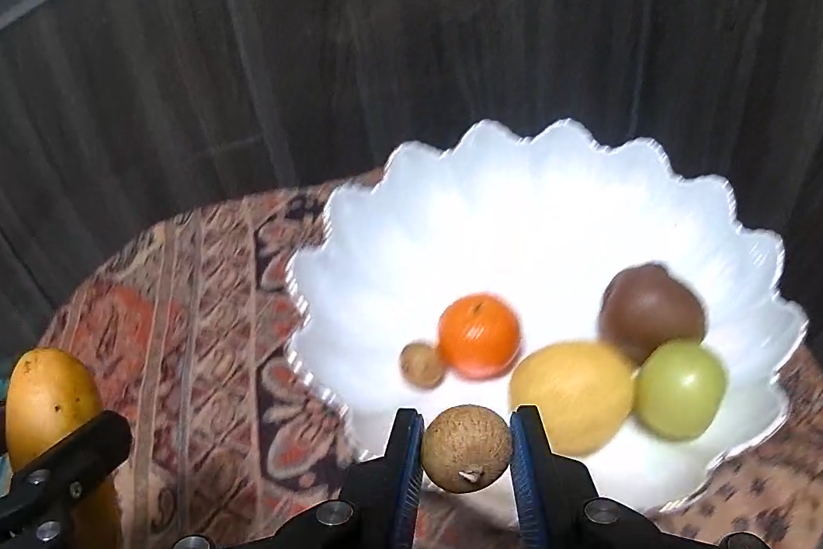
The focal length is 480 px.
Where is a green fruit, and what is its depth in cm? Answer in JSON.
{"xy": [680, 386], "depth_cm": 20.5}
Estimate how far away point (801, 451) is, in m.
0.22
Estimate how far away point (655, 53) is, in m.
0.47
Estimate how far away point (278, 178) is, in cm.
49.8
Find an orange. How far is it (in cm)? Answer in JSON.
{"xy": [477, 330], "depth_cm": 25.2}
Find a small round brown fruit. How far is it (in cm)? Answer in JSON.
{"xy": [468, 446], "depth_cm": 10.7}
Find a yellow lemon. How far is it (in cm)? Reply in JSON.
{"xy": [581, 386], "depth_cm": 20.7}
